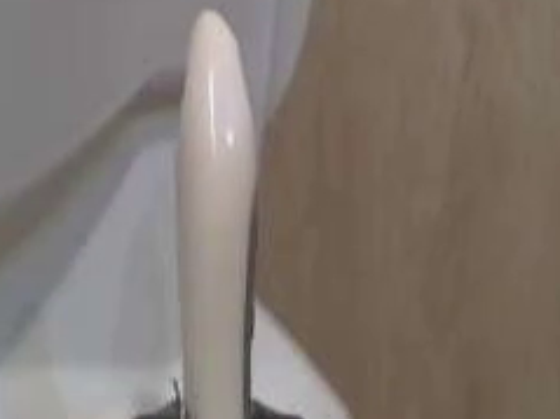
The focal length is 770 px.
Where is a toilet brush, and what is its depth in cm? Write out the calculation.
Location: (214, 307)
Edge pixels: (179, 269), (251, 269)
Apparent size = 251 - 179 = 72 px
Physical size ≈ 1.8 cm
Depth = focal length * physical size / apparent size = 770 * 1.8 / 72 = 19.2 cm
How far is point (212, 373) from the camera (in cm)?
18.2
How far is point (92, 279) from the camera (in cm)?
28.6
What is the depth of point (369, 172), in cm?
61.8
